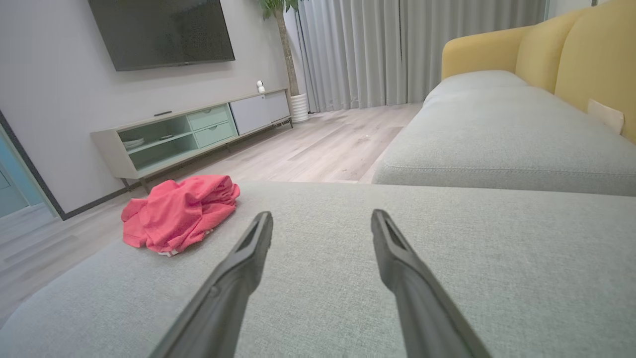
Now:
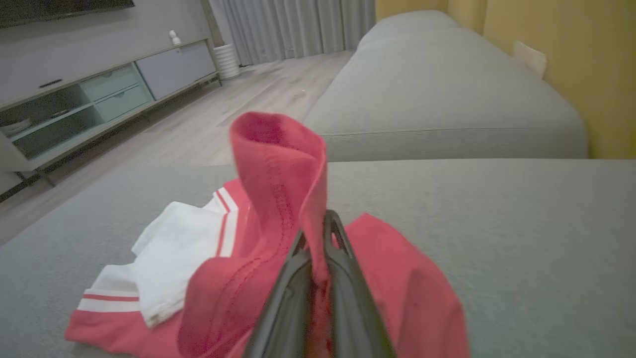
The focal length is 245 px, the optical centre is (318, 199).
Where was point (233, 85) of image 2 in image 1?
[302, 128]
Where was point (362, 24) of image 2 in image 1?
[426, 82]
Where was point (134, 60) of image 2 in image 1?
[229, 102]
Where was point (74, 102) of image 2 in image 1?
[177, 130]
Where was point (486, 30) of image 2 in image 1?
[558, 89]
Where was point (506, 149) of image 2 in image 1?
[584, 192]
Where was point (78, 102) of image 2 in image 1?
[180, 130]
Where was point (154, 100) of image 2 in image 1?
[238, 135]
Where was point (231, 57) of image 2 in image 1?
[303, 105]
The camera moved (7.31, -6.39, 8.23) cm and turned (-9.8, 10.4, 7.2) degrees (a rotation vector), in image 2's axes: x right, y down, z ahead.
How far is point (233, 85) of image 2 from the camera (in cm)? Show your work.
Match in image 1: (302, 128)
Lens distortion: small
Corrected for the turn = (302, 128) rotated by (9.8, -10.4, -7.2) degrees = (241, 82)
Parallax in x = 241 − 233 = 8 px, too small to triangulate
Depth ≈ 272.9 cm
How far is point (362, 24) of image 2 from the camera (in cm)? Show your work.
Match in image 1: (426, 82)
Lens distortion: small
Corrected for the turn = (426, 82) rotated by (9.8, -10.4, -7.2) degrees = (366, 23)
Parallax in x = 366 − 362 = 4 px, too small to triangulate
Depth ≈ 302.8 cm
